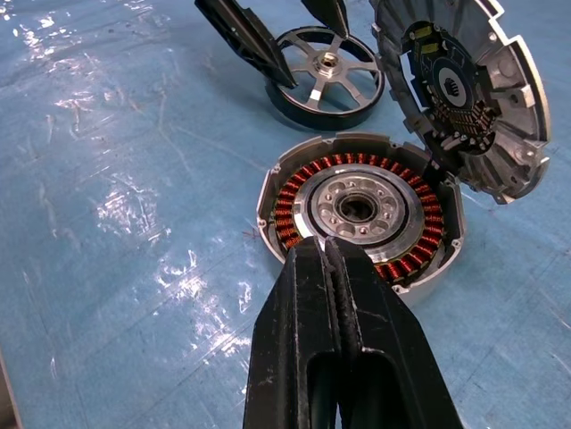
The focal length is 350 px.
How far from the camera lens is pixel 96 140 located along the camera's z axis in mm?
256

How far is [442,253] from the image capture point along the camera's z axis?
0.506 ft

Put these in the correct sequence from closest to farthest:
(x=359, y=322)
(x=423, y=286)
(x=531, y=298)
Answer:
(x=359, y=322) → (x=423, y=286) → (x=531, y=298)

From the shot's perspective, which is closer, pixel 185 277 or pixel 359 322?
pixel 359 322

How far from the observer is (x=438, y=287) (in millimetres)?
170

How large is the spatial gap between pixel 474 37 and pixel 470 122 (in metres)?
0.034

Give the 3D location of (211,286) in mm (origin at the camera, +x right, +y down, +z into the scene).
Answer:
(-36, 36, 179)

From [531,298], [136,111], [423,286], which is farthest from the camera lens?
[136,111]

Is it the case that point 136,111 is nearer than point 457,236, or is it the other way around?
point 457,236

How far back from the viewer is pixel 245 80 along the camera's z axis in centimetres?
28.5

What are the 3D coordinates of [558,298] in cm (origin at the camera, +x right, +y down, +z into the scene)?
(13.0, 3.9, 16.3)

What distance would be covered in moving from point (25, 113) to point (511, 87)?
0.336 metres

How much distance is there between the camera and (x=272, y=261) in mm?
185

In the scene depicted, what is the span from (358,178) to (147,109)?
0.607 ft

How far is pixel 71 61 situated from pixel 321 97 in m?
0.251

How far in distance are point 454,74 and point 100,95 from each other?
10.88 inches

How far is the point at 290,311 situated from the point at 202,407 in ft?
0.350

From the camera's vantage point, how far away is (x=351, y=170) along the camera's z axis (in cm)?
18.0

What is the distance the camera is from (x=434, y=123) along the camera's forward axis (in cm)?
15.5

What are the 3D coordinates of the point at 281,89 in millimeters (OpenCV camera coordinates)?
(0, -84, 235)

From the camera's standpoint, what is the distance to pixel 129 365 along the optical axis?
0.158m

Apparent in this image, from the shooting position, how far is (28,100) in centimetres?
29.6
